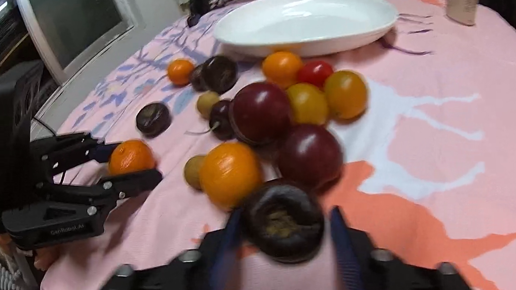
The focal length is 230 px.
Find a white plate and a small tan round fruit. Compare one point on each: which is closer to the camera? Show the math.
White plate: pixel (323, 21), depth ≈ 30.1 cm
Small tan round fruit: pixel (205, 102), depth ≈ 19.6 cm
Comparison: 19.6 < 30.1
Closer to the camera: small tan round fruit
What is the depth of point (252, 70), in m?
0.25
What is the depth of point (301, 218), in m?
0.11
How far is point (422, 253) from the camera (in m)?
0.10
